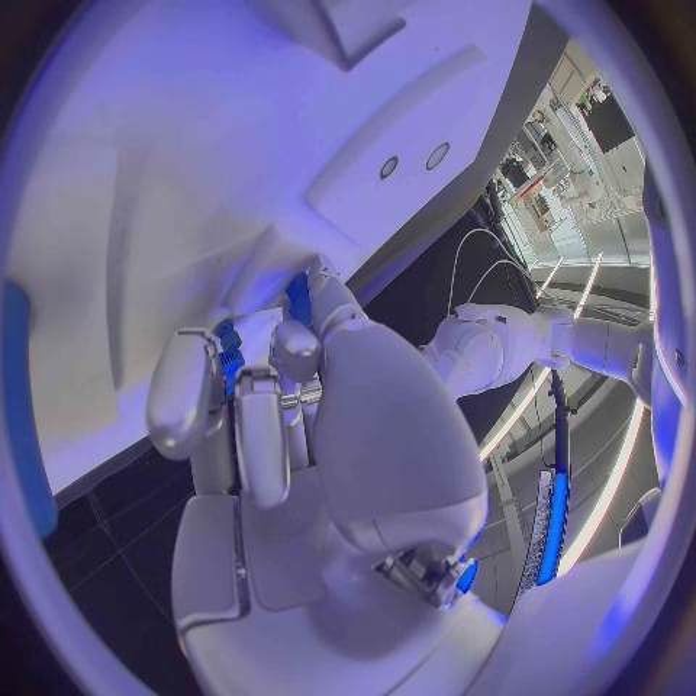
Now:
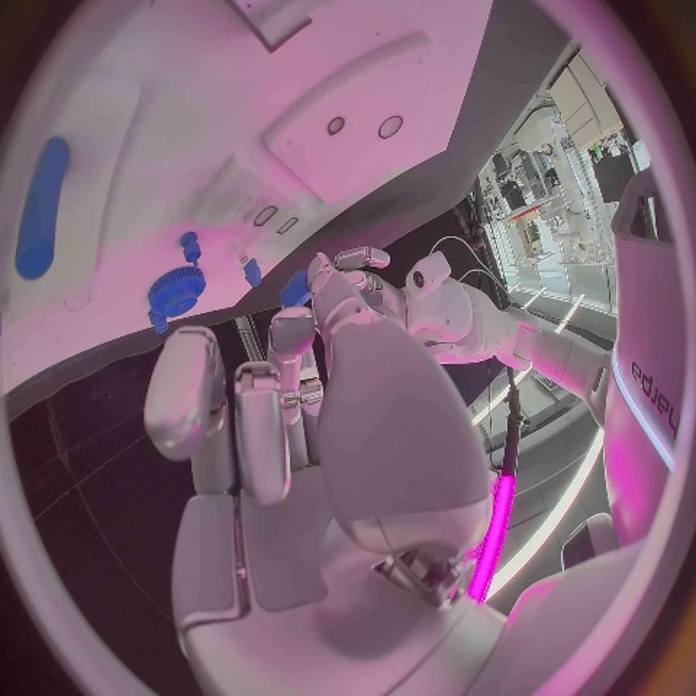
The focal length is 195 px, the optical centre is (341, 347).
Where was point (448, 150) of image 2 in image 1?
[477, 159]
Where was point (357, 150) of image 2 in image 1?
[403, 188]
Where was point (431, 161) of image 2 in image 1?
[459, 175]
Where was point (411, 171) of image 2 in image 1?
[441, 191]
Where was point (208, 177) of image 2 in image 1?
[241, 259]
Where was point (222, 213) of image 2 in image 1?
[263, 295]
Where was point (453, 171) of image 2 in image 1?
[474, 177]
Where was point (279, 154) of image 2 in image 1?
[327, 214]
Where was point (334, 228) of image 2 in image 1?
[368, 267]
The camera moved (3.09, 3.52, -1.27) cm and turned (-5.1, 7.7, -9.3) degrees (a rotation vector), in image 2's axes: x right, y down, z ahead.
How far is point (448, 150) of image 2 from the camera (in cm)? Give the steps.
Match in image 1: (477, 159)
Lens distortion: too large to triangulate
Depth by eye ≈ 18.4 cm
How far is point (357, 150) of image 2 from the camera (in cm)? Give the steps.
Match in image 1: (403, 188)
Lens distortion: too large to triangulate
Depth by eye ≈ 12.7 cm
